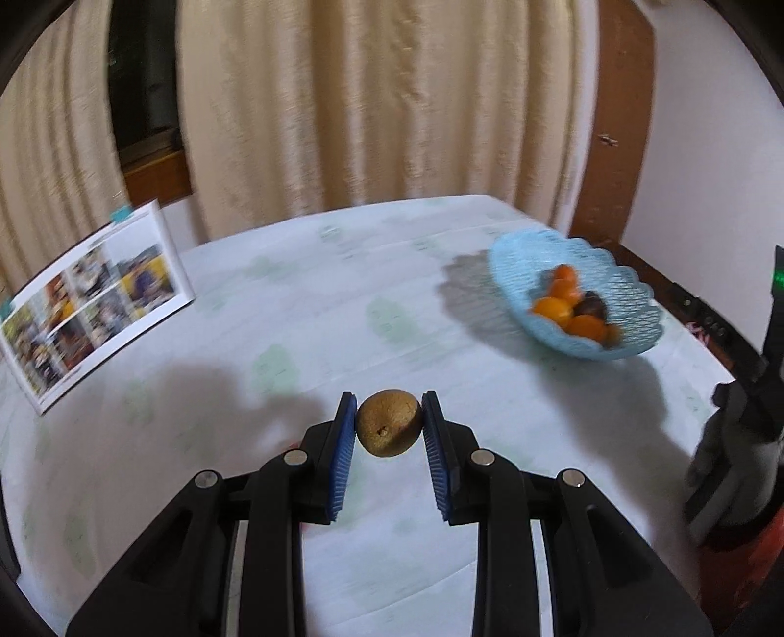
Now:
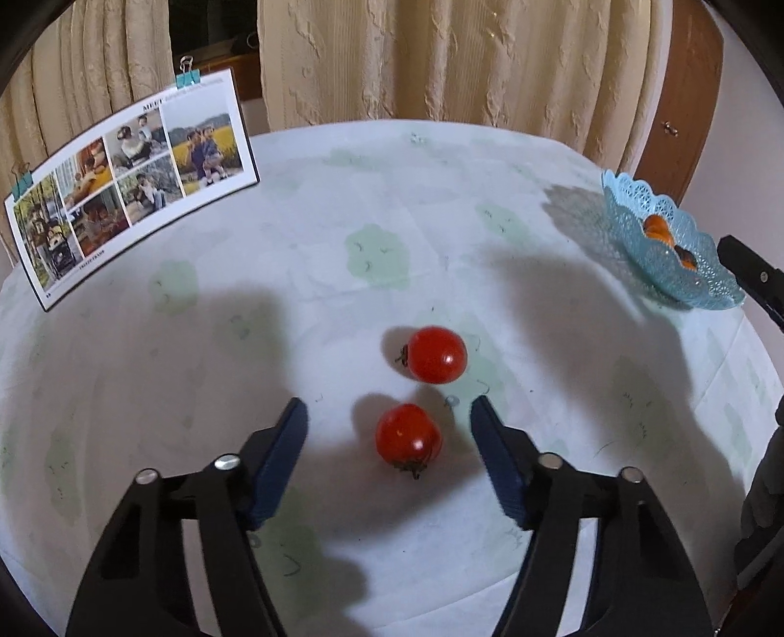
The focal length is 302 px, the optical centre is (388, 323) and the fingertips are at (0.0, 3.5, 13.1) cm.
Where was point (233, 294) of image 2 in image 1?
[179, 410]
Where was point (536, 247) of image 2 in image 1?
[416, 342]
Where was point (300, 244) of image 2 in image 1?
[222, 364]
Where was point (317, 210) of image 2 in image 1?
[235, 332]
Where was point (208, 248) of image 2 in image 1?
[159, 367]
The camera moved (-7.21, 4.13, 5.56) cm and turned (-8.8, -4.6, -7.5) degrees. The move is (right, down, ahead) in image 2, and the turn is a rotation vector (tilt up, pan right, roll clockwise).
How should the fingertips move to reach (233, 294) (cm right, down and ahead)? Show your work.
In image 1: (179, 410)
Lens distortion: too large to triangulate
Estimated depth ≈ 17.6 cm
Right of the camera ≈ -10.0 cm
Down from the camera ≈ -1.9 cm
Offset = (right, down, depth) - fingertips = (-10.0, -1.9, 17.6) - (0.0, 3.5, 13.1) = (-10.0, -5.4, 4.5) cm
Between the fingers? no
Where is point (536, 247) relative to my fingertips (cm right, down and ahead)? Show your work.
In image 1: (416, 342)
Lens distortion: too large to triangulate
Estimated depth ≈ 22.2 cm
Right of the camera ≈ 12.2 cm
Down from the camera ≈ -6.3 cm
Offset = (right, down, depth) - fingertips = (12.2, -6.3, 22.2) - (0.0, 3.5, 13.1) = (12.2, -9.8, 9.1) cm
Between the fingers? no
